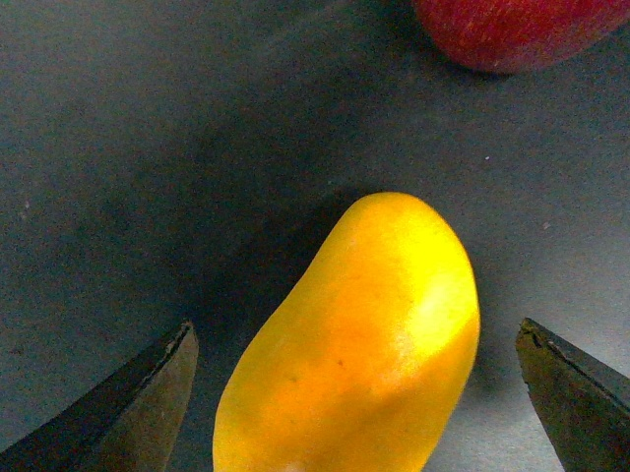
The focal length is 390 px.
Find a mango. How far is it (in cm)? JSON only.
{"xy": [348, 383], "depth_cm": 9.5}
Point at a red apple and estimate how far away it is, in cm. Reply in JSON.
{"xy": [502, 36], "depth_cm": 10.4}
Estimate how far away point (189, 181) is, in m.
0.172
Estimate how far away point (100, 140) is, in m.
0.183
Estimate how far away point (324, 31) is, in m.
0.165
